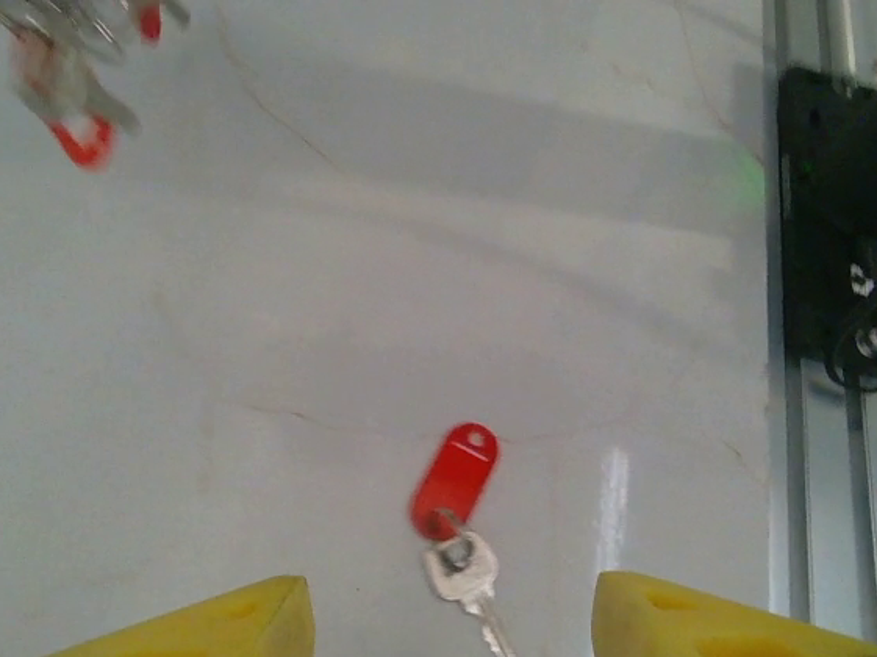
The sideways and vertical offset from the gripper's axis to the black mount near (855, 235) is 20.3 cm to the right and 0.3 cm up.
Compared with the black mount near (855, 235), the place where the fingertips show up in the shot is lower.
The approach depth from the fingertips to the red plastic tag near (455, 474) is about 12.4 cm.
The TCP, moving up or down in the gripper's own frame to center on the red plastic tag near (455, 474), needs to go 6.3 cm down.
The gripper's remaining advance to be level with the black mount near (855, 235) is 23.5 cm.
